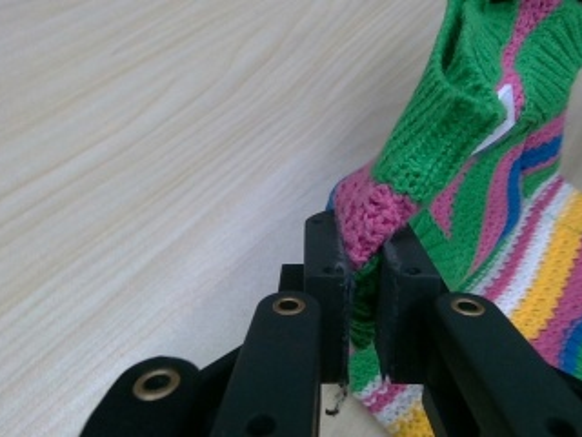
I'm wondering how far the point at (100, 46) is from the point at (55, 346). Report lengths in inches. No need to be exact. Leave out the unit.
=> 8
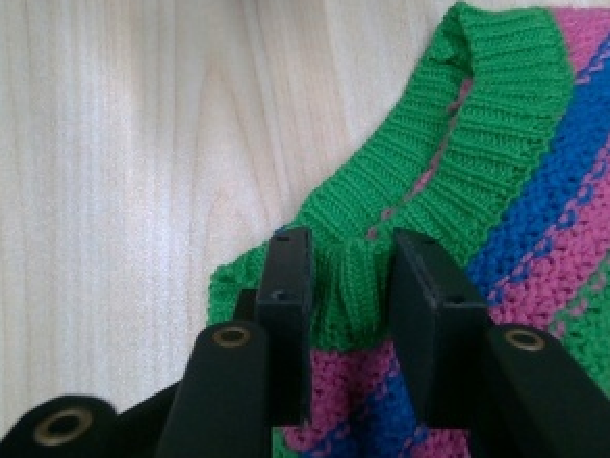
I'm wondering how far the point at (315, 51) is from the point at (221, 173). Report lengths in inches. No need to be exact. Leave out the unit.
=> 2
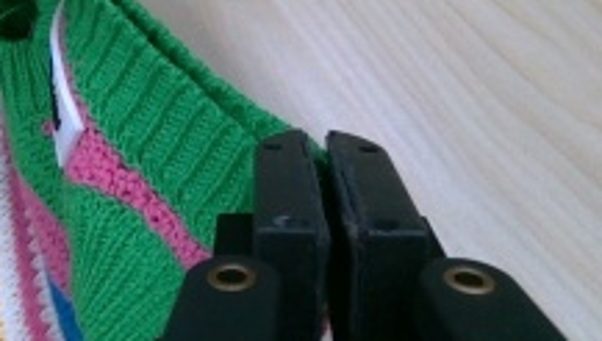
I'm wondering how far the point at (395, 320) is from the point at (226, 73). Report lengths in inches. No need to be exact. Leave out the unit.
=> 7
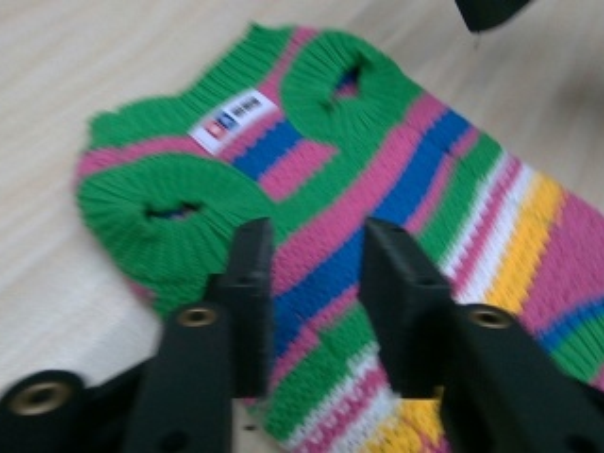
I'm wondering how far the point at (70, 85) is from the point at (257, 385). Report lengths in inches. No need to be exact. Leave out the unit.
=> 7
